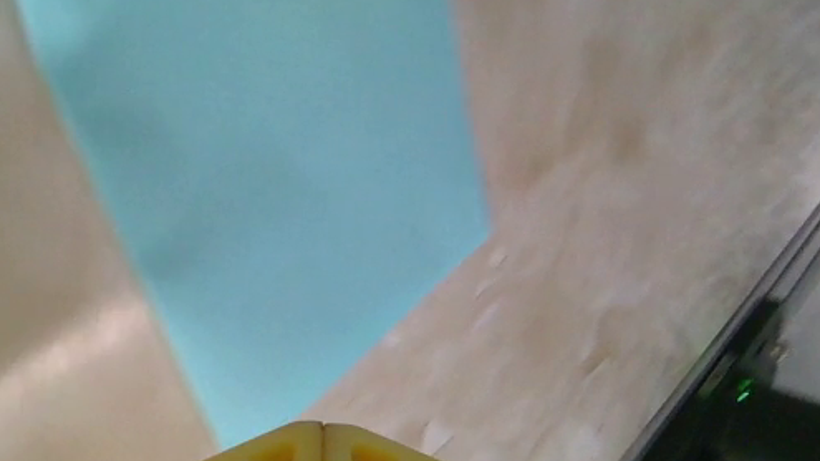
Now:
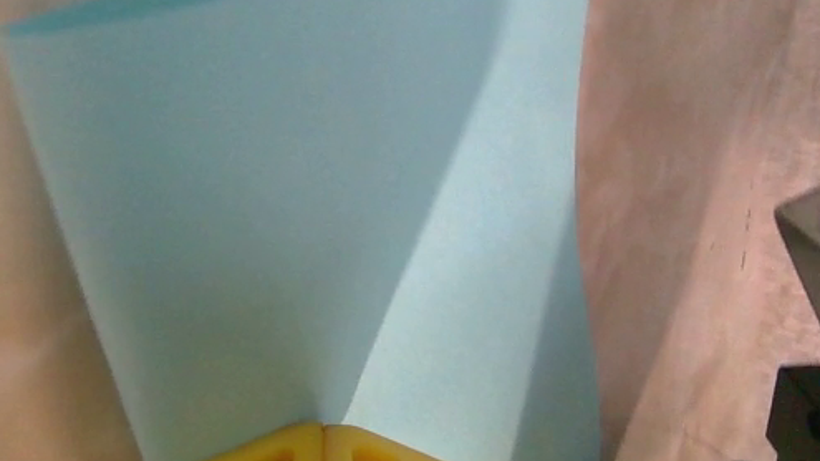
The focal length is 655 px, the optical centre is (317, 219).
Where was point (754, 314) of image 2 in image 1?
[660, 28]
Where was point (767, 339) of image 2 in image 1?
[677, 71]
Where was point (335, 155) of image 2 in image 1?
out of view
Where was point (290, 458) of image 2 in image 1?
on the gripper
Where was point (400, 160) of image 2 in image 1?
out of view
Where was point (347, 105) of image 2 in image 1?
out of view
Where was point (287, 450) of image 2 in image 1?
on the gripper
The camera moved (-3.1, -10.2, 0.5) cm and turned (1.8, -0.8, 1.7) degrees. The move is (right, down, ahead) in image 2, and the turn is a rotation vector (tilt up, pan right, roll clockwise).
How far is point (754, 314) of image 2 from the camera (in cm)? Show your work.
In image 1: (660, 28)
Lens distortion: small
Without the rotation = (660, 28) rotated by (-1.8, 0.8, -1.7) degrees = (663, 39)
Parallax in y = 39 - 314 = -275 px
Pixels from centre = 39 - 219 = -180 px
Depth = (focal length × move down - pixels from centre × move ahead) / parallax = (655 × (-10.2) - (-180) × 0.5) / (-275) = (-6681 - (-90)) / (-275) = -6591 / (-275) = 24.0 cm
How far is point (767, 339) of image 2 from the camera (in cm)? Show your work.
In image 1: (677, 71)
Lens distortion: small
Without the rotation = (677, 71) rotated by (-1.8, 0.8, -1.7) degrees = (682, 81)
Parallax in y = 81 - 339 = -258 px
Pixels from centre = 81 - 219 = -138 px
Depth = (focal length × move down - pixels from centre × move ahead) / parallax = (655 × (-10.2) - (-138) × 0.5) / (-258) = (-6681 - (-69)) / (-258) = -6612 / (-258) = 25.6 cm
